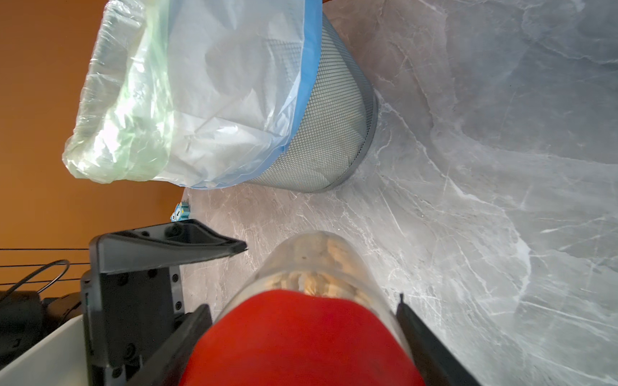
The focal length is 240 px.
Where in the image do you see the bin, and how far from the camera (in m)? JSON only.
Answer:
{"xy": [339, 119], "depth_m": 0.272}

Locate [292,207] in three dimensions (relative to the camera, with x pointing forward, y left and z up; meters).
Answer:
(0.423, 0.030, -0.022)

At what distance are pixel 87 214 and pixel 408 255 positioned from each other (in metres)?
0.731

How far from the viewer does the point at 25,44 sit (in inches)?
18.09

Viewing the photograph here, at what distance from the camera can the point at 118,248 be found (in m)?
0.137

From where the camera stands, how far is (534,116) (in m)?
0.241

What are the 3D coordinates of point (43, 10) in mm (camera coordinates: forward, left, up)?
(466, 549, 352)

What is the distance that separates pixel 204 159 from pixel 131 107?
0.074 m

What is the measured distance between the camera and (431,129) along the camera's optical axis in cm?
30.0

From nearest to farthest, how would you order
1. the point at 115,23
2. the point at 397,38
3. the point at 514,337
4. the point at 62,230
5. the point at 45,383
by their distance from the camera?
the point at 45,383, the point at 514,337, the point at 115,23, the point at 397,38, the point at 62,230

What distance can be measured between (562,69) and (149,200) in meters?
0.841

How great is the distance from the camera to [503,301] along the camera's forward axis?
0.781 ft

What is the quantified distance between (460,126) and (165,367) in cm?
32.3

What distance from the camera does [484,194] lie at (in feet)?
0.845

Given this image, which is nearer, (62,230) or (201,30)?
(201,30)

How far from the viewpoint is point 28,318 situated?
16.5 centimetres

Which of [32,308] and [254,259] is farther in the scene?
[254,259]

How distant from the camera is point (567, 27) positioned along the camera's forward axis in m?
0.234
